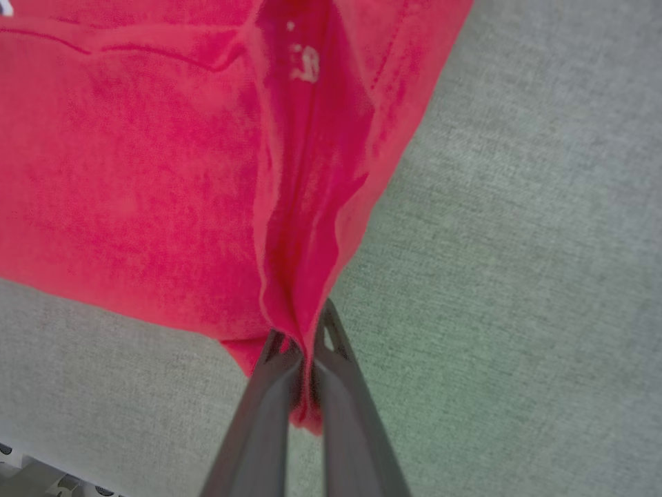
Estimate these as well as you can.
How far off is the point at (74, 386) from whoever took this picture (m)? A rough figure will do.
0.13m
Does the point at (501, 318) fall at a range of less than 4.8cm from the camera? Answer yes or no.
No
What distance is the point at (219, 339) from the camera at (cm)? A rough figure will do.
11cm
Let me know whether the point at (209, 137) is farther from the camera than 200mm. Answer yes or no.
No
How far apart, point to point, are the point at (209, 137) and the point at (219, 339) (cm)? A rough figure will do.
7cm
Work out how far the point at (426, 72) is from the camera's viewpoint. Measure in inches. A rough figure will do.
4in
